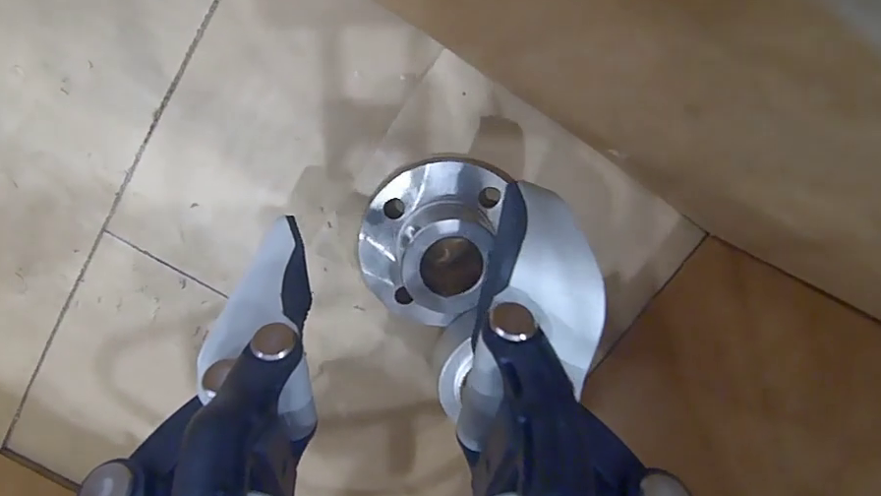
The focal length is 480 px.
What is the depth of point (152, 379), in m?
0.18
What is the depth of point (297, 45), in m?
0.14
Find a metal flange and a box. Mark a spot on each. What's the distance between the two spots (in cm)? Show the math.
Metal flange: at (432, 262), depth ≈ 15.6 cm
Box: at (33, 74), depth ≈ 14.4 cm
Difference across the image ≈ 13.7 cm
Depth difference = 15.6 - 14.4 = 1.2 cm
Total distance = √(difference across the image² + depth difference²) = √(13.7² + 1.2²) = 13.8 cm
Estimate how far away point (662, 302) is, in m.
0.17
